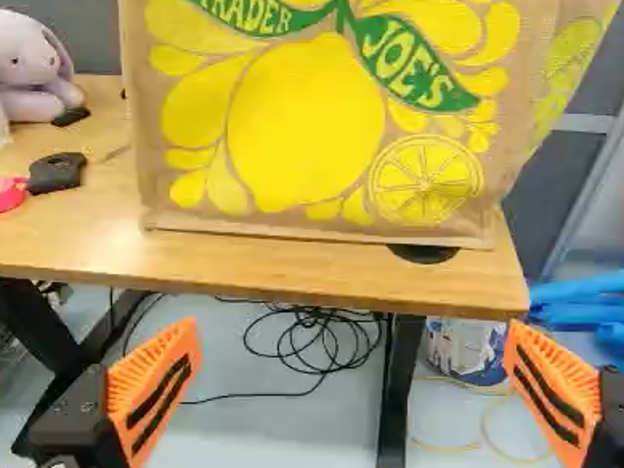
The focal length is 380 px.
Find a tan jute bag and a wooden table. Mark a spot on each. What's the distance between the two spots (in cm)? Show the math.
Tan jute bag: pixel (331, 92), depth ≈ 41.0 cm
Wooden table: pixel (305, 271), depth ≈ 43.1 cm
Offset across the image ≈ 19.6 cm
Depth offset = 43.1 - 41.0 = 2.1 cm
Straight-line distance = √(offset across the image² + depth offset²) = √(19.6² + 2.1²) = 19.7 cm
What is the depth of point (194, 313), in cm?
126.6
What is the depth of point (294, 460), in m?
0.93
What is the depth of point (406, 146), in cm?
41.6
